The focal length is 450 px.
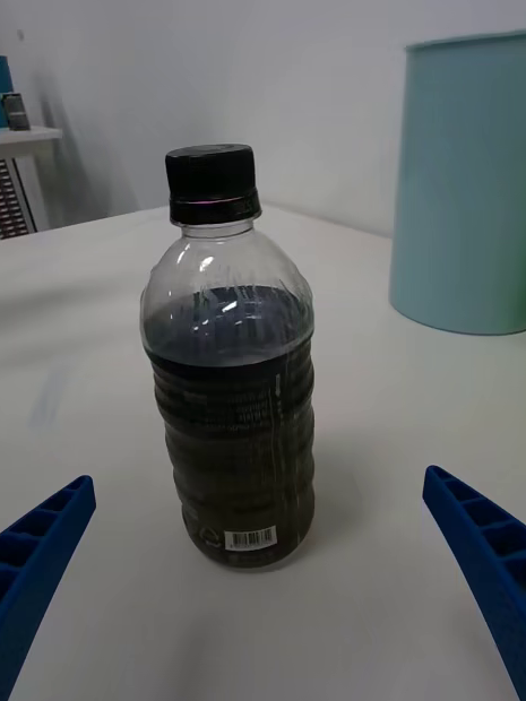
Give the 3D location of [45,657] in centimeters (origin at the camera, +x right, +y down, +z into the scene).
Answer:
(-9.1, 12.9, 18.1)

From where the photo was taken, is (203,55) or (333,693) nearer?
(333,693)

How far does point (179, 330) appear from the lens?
15.1 centimetres

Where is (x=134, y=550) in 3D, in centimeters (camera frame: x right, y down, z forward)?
(-6.6, 10.3, 22.5)

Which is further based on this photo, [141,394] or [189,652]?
[141,394]

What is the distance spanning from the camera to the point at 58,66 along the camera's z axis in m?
1.508

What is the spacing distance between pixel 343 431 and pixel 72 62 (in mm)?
1590

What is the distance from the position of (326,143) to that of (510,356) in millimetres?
465

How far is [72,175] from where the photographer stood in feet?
5.970

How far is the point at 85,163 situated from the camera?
1.632 meters

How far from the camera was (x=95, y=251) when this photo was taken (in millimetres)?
665

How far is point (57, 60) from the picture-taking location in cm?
149.1

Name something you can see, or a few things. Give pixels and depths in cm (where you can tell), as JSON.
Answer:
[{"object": "small clear PET bottle", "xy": [231, 366]}, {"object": "light blue bin", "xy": [471, 180], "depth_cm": 33.4}]

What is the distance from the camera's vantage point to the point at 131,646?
0.184 m

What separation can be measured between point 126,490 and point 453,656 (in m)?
0.183

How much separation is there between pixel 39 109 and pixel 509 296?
2128mm

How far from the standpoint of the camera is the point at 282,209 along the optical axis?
2.683 ft

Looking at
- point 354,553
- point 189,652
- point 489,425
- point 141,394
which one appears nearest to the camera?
point 189,652
